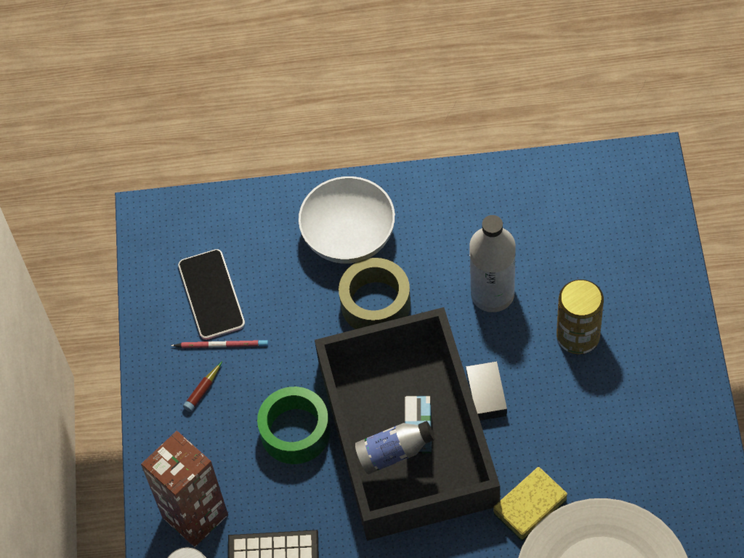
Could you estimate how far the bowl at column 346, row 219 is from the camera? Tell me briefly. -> That's 3.02 m.
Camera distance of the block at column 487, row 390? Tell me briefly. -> I'd say 2.83 m.
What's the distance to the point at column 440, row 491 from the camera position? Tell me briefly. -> I'd say 2.78 m.
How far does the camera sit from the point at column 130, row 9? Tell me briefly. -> It's 4.07 m away.
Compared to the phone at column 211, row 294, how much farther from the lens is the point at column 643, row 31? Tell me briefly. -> Roughly 1.00 m.
